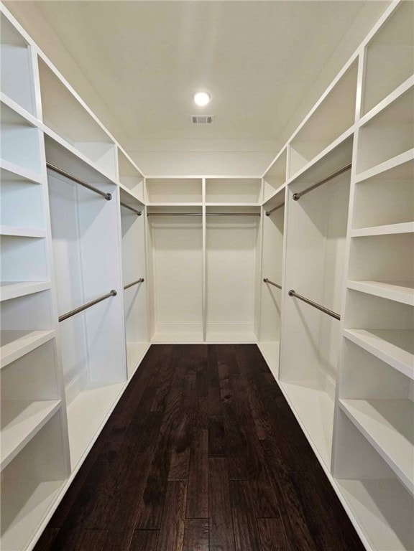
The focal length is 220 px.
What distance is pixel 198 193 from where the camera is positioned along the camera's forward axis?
3.09m

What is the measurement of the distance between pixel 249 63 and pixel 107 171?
1.45m

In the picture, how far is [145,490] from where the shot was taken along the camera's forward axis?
120 centimetres

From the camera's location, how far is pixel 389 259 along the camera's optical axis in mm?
1090

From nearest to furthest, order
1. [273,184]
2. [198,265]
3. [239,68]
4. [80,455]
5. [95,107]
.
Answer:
[80,455] < [239,68] < [95,107] < [273,184] < [198,265]

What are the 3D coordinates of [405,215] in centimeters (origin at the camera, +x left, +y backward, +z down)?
(-96, -106, -29)

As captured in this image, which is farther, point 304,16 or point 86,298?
point 86,298

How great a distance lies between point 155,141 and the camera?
9.55ft

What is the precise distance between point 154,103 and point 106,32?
0.72m

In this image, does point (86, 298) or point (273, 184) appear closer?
point (86, 298)

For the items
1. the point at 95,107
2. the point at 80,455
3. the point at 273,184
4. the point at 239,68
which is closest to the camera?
the point at 80,455

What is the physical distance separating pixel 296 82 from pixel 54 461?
10.7 ft

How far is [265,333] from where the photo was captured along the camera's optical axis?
2957mm

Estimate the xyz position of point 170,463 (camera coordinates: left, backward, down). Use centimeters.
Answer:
(22, -135, 116)

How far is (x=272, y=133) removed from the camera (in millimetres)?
2715

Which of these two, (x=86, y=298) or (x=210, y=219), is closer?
(x=86, y=298)

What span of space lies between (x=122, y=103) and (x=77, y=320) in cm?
218

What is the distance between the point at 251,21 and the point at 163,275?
2.66m

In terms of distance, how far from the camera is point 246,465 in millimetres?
1339

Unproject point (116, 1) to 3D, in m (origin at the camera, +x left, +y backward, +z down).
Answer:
(0.54, -1.32, -1.66)

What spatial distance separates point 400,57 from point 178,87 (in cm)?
169

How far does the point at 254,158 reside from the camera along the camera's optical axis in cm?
296

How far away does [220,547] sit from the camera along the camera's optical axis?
3.22ft
